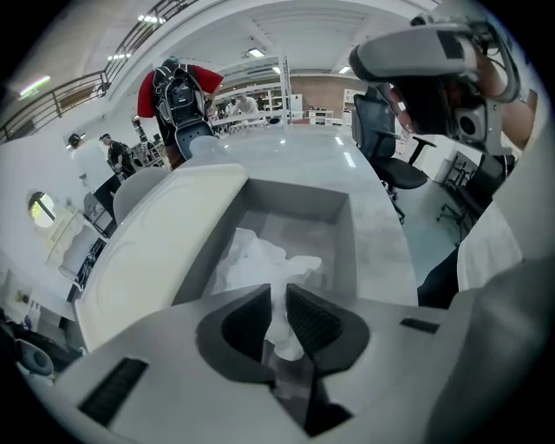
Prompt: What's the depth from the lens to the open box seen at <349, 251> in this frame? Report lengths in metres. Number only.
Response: 0.108

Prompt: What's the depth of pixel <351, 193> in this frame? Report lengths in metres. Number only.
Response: 0.226

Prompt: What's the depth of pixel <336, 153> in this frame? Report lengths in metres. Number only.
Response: 0.361

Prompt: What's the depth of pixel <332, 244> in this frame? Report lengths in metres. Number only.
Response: 0.154

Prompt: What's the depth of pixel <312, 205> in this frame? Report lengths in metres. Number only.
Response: 0.164

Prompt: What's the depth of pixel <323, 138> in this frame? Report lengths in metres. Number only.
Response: 0.494

